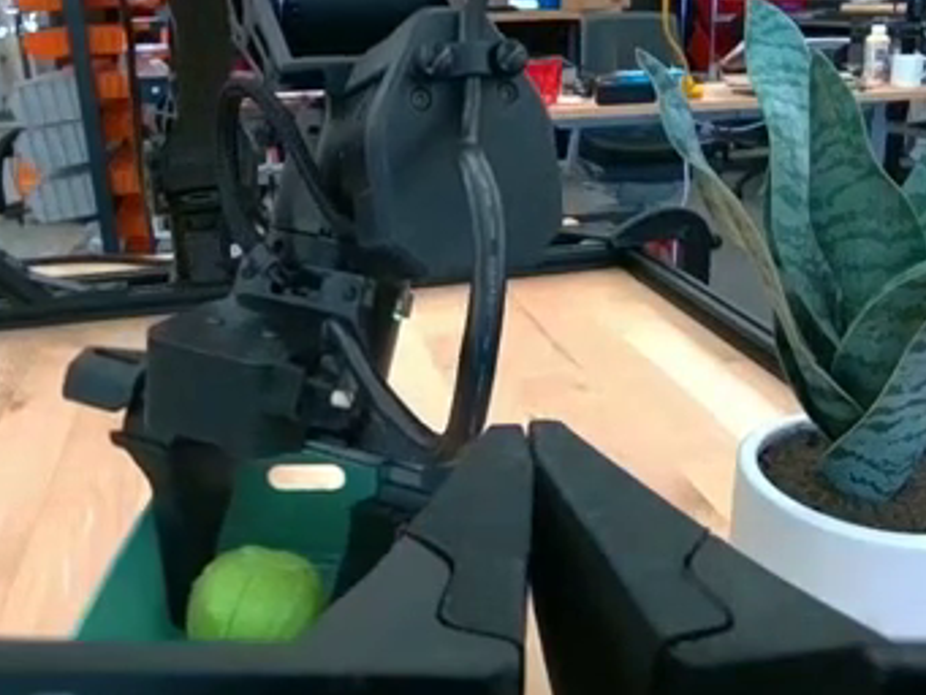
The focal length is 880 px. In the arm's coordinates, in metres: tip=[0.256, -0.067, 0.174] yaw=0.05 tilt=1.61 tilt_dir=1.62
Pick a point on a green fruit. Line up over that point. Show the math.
Green fruit: at (259, 587)
Spot straight below the gripper: below the picture
Gap right in the picture ≈ -0.080 m
Gap up in the picture ≈ 0.167 m
Picture right, in the arm's axes = (cos(yaw), sin(yaw)) = (cos(0.05), sin(0.05)) = (0.999, 0.050)
Picture up, in the arm's axes = (-sin(yaw), cos(yaw)) = (-0.050, 0.999)
Move = gap right × picture right + gap up × picture up = -0.080 × (0.999, 0.050) + 0.167 × (-0.050, 0.999) = (-0.088, 0.163) m
Target = tip + move = (0.256, -0.067) + (-0.088, 0.163) = (0.168, 0.096) m
Length of the move = √((-0.088)² + 0.163²) = 0.185 m
Lined up already (within 0.02 m)? 0.185 ≥ 0.02, so no
